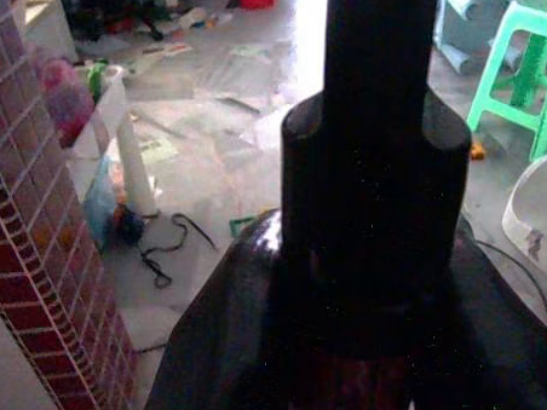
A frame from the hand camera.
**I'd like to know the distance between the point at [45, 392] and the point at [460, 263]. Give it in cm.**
Approximately 80.8 cm

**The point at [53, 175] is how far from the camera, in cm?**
Approximately 65.6 cm

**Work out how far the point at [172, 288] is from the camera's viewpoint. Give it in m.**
Approximately 1.108 m

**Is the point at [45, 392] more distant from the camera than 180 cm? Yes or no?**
No

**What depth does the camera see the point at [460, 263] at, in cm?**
Approximately 7.1 cm

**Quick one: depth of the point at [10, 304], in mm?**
Approximately 620 mm

